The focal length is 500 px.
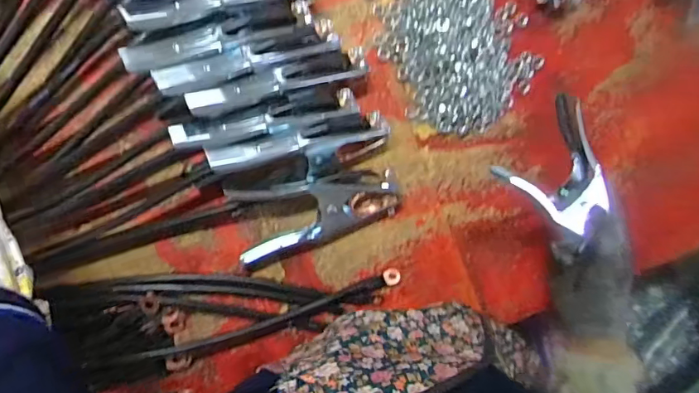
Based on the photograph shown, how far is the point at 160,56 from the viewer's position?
394mm

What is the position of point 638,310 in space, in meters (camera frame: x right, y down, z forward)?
(0.469, 0.185, 0.807)

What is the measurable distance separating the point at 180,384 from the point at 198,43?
0.31m

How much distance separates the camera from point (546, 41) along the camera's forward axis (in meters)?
0.51

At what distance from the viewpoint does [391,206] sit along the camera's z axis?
1.587 feet

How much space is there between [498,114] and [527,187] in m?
0.14

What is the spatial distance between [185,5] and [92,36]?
9.2 centimetres

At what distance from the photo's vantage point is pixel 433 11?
0.48 meters

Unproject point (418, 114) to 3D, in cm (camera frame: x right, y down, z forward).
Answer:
(6.9, -8.2, 49.5)

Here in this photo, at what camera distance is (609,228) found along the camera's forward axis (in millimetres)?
436

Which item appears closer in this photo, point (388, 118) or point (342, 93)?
point (342, 93)

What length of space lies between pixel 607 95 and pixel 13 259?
1.788 ft

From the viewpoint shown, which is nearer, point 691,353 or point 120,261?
point 120,261

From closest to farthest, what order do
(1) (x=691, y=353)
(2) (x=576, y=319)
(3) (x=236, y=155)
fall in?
(3) (x=236, y=155) < (2) (x=576, y=319) < (1) (x=691, y=353)

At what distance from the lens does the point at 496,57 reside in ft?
1.60

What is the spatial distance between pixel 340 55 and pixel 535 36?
0.692ft

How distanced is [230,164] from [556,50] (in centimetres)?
35.1

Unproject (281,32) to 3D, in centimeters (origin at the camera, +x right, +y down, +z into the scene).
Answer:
(-6.0, -14.4, 43.7)

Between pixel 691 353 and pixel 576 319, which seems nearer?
pixel 576 319

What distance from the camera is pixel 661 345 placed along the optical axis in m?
0.80

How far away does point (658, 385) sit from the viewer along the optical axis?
0.80m

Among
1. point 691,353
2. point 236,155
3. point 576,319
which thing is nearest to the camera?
point 236,155

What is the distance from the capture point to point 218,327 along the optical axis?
0.48m
